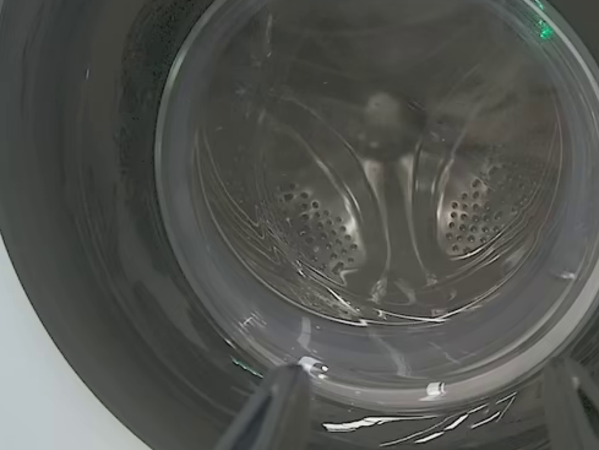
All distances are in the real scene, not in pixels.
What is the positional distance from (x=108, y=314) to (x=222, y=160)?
132mm

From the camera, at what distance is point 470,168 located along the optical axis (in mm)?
442

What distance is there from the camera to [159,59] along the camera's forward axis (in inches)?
16.29

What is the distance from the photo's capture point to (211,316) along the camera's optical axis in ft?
1.524

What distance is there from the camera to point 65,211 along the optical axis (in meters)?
0.425

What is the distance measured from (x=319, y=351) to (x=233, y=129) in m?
0.179

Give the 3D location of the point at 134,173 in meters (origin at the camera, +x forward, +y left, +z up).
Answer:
(0.436, 0.104, 0.031)

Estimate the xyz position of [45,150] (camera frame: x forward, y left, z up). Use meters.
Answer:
(0.413, 0.148, 0.042)

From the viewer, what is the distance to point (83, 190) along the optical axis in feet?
1.402

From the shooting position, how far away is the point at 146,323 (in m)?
0.448

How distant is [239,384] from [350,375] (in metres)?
0.086

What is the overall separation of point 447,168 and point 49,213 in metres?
0.265

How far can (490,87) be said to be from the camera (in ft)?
1.367

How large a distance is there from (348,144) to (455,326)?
0.539 ft

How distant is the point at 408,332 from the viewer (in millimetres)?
476

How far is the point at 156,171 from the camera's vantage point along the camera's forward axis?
0.443 m

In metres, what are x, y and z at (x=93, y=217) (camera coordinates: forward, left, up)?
(0.432, 0.129, 0.002)

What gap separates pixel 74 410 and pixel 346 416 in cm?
21.6
